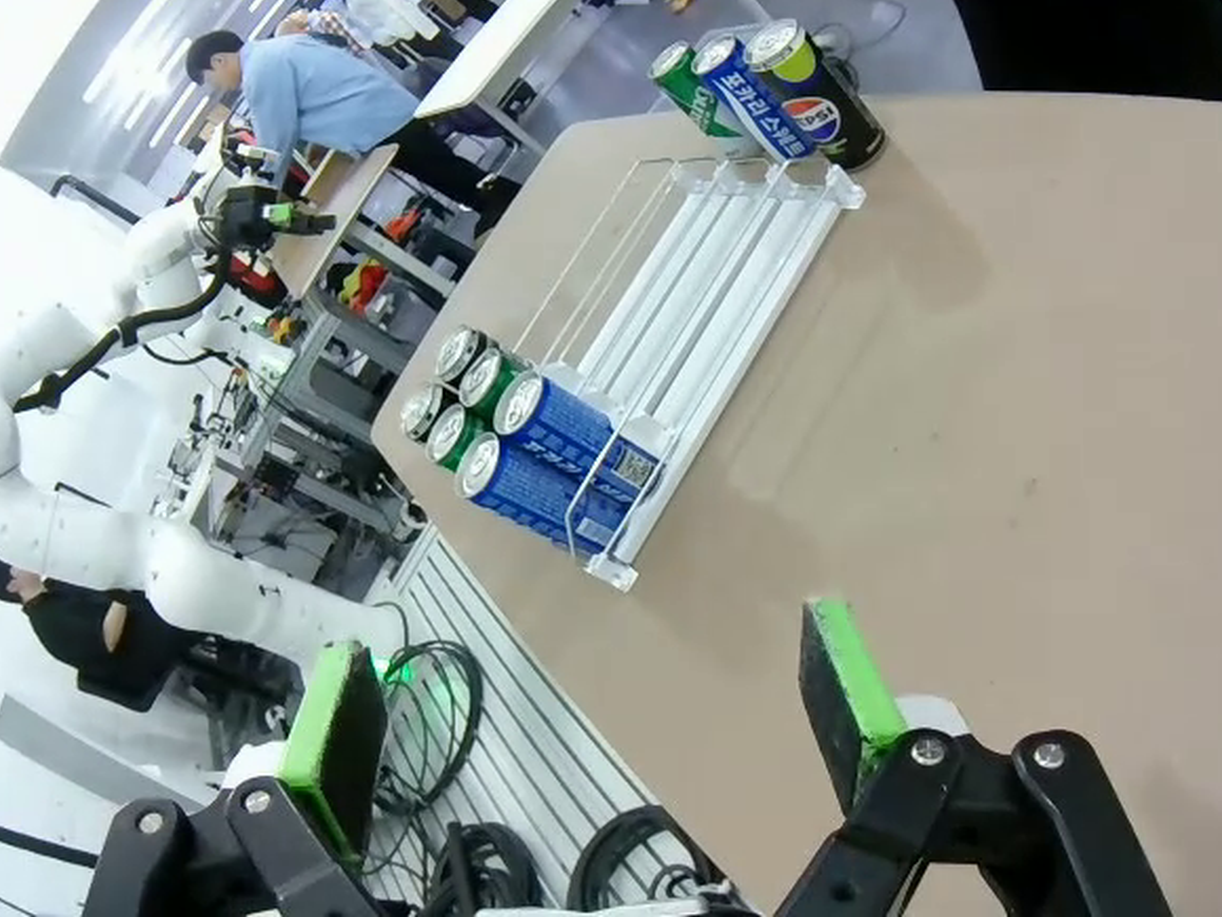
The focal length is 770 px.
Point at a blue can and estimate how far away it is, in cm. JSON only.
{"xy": [540, 420], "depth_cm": 52.9}
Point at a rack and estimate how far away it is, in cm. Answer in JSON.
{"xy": [656, 342], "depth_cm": 70.2}
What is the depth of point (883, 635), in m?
0.419
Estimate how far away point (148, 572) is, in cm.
82.3
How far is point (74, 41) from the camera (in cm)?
281.7
